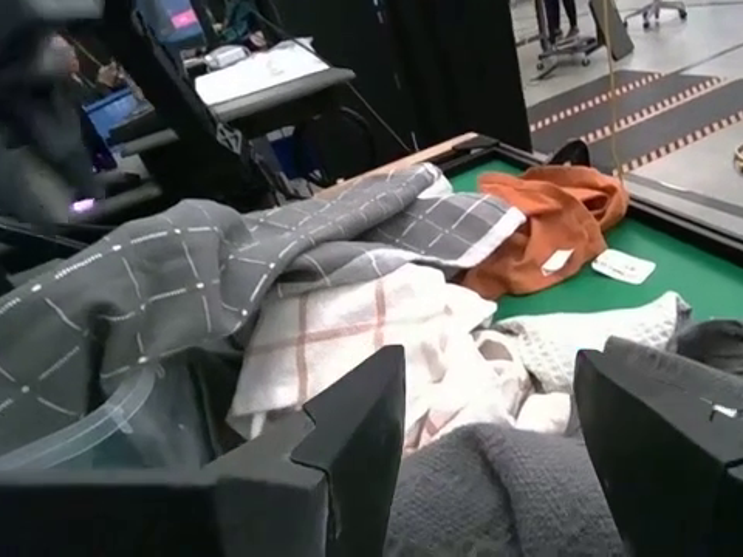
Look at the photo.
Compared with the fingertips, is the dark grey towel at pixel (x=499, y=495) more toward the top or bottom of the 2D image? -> Bottom.
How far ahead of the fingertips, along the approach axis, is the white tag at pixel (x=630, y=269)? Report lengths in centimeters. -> 33.9 cm.
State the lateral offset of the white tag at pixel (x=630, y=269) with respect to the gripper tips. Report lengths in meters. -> Right 0.157 m.
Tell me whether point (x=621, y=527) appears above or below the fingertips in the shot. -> Below.
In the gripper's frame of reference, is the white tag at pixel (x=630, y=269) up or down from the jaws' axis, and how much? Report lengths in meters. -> Down 0.097 m.
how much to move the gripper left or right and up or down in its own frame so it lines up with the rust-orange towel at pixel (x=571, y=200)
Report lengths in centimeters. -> Right 11.0 cm; down 4.3 cm.
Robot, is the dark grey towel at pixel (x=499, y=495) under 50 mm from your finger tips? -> No.
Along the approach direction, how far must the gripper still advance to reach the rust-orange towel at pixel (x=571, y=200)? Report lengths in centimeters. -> 39.0 cm.
